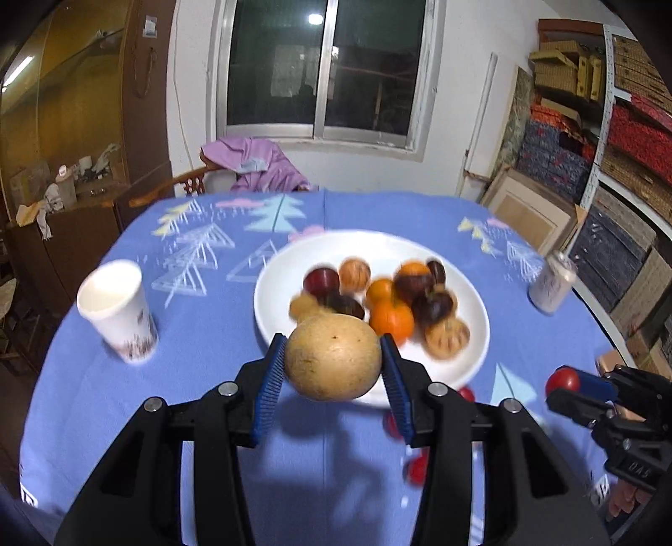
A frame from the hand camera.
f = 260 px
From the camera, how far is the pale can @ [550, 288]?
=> 29.5cm from the camera.
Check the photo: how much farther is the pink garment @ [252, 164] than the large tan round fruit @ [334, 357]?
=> The gap is 82.7cm.
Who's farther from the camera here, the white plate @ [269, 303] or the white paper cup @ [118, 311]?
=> Looks like the white plate.
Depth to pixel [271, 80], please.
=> 106.0cm.
